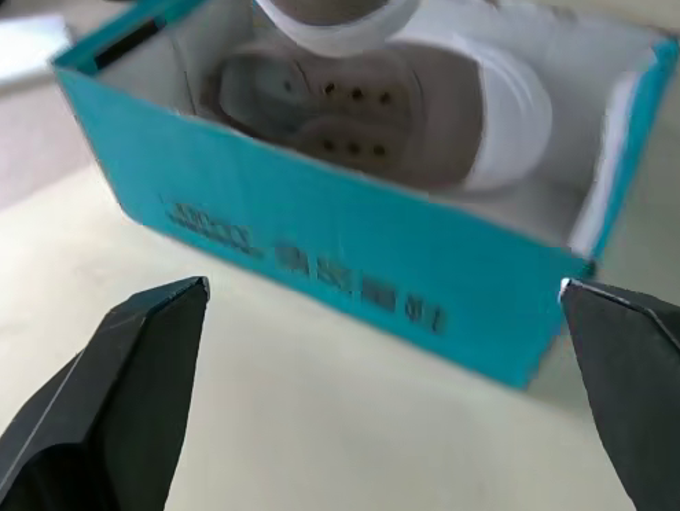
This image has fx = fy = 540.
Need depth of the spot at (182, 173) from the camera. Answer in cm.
roughly 22.6 cm
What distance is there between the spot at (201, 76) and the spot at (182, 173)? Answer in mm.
roughly 89 mm
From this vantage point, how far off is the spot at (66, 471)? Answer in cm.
roughly 6.0 cm
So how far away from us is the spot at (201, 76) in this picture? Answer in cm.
roughly 29.0 cm
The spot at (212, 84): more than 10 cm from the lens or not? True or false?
true
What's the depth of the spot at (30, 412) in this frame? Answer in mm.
roughly 63 mm
